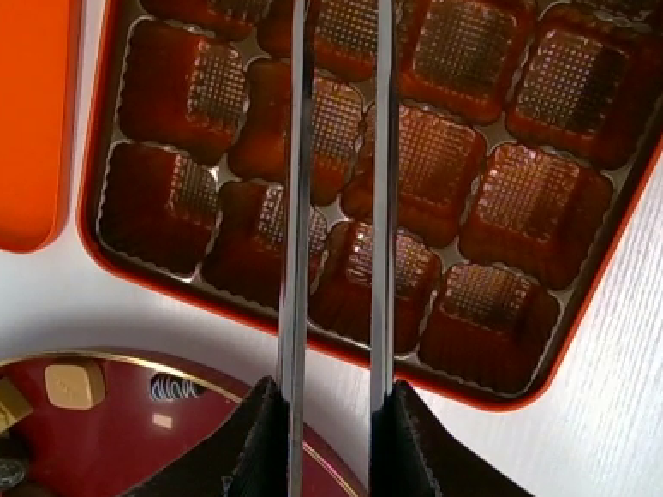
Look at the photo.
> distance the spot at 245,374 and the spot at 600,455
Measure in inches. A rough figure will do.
Straight line: 7 in.
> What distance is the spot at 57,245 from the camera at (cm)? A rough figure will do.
The depth is 32 cm.
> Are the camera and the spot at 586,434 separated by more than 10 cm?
Yes.
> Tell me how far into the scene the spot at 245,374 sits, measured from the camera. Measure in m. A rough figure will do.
The depth is 0.32 m.
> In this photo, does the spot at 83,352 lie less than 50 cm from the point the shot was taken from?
Yes.
